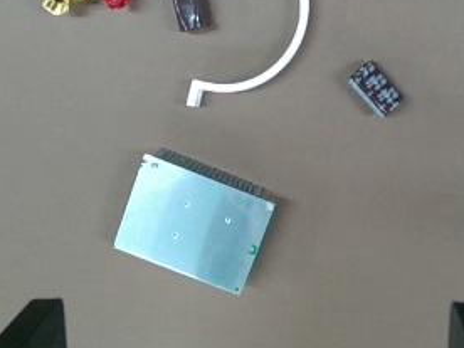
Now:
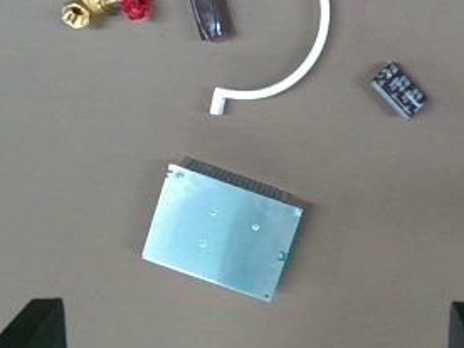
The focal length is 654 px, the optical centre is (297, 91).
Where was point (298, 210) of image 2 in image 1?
[271, 205]
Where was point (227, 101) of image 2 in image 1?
[205, 93]
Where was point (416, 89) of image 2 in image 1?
[392, 88]
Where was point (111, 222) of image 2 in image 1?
[85, 211]
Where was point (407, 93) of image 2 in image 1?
[383, 91]
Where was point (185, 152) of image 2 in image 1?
[161, 142]
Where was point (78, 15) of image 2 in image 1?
[58, 2]
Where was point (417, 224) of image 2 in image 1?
[390, 223]
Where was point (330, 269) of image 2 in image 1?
[301, 265]
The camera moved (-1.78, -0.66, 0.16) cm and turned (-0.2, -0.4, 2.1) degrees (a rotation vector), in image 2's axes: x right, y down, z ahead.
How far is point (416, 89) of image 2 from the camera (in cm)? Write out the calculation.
In image 1: (392, 88)
Lens distortion: small
Without the rotation = (392, 88) rotated by (0.2, 0.4, -2.1) degrees = (396, 82)
Disparity in x = 396 - 416 = -20 px
Pixels from centre = 396 - 297 = 99 px
Depth = (focal length * move right - pixels from centre * move ahead) / disparity = (654 * (-1.78) - 99 * 0.16) / (-20) = (-1164.12 - 15.84) / (-20) = -1179.96 / (-20) = 59.0 cm
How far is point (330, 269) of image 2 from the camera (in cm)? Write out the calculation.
In image 1: (301, 265)
Lens distortion: small
Without the rotation = (301, 265) rotated by (0.2, 0.4, -2.1) degrees = (312, 262)
Disparity in x = 312 - 330 = -18 px
Pixels from centre = 312 - 297 = 15 px
Depth = (focal length * move right - pixels from centre * move ahead) / disparity = (654 * (-1.78) - 15 * 0.16) / (-18) = (-1164.12 - 2.4) / (-18) = -1166.52 / (-18) = 64.8 cm
